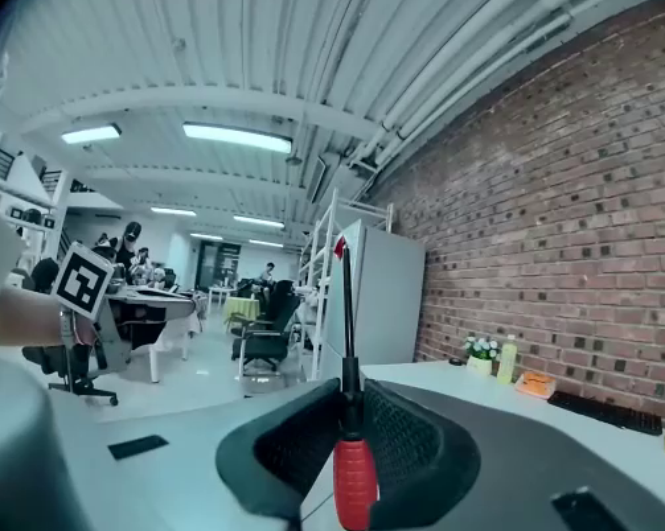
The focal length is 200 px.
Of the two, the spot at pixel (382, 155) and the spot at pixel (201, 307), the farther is the spot at pixel (201, 307).
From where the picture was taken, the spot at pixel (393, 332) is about 1.2 metres away.
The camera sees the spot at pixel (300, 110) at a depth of 1.7 metres.
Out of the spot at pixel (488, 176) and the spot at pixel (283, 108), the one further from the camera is the spot at pixel (283, 108).
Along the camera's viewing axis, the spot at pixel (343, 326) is 1.2 metres out.
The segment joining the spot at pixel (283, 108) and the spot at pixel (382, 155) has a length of 1.1 metres.
